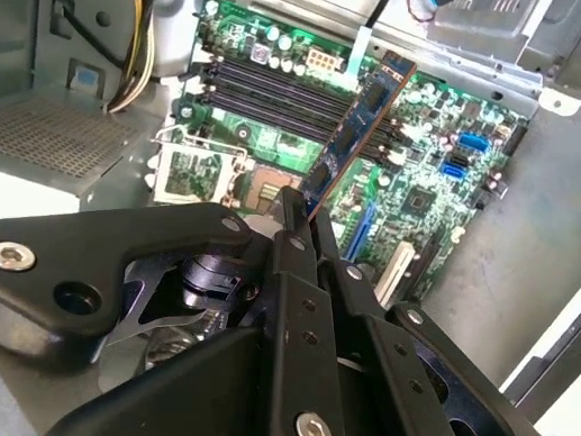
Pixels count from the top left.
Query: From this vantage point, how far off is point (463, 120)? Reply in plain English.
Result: Its depth is about 32.7 centimeters.
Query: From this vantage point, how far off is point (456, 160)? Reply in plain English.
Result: Its depth is about 32.9 centimeters.
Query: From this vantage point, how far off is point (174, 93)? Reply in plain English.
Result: Its depth is about 32.5 centimeters.
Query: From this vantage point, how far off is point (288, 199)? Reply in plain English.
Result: Its depth is about 15.3 centimeters.
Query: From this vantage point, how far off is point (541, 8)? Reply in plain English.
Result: Its depth is about 17.7 centimeters.
